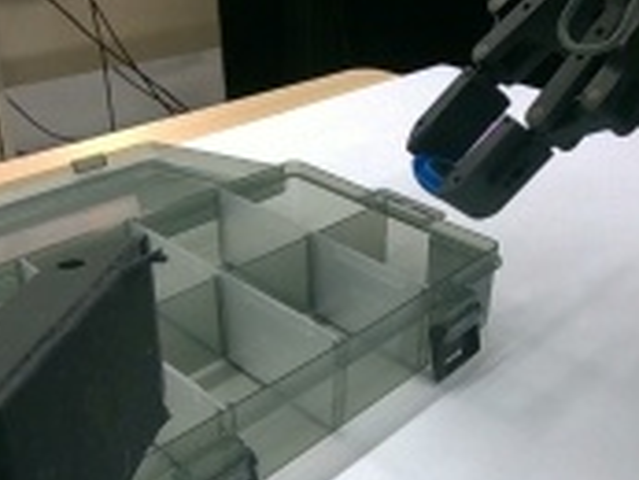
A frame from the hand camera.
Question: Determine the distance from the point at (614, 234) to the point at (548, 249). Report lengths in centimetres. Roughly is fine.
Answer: Straight line: 5 centimetres.

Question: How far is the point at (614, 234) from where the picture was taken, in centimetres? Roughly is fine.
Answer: It's roughly 44 centimetres from the lens.

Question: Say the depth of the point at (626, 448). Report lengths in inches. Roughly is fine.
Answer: 11 inches.

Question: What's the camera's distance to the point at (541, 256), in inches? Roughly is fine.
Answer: 16 inches, roughly.

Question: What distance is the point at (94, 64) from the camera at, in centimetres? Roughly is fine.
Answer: I'd say 127 centimetres.

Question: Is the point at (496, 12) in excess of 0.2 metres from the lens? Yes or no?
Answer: yes

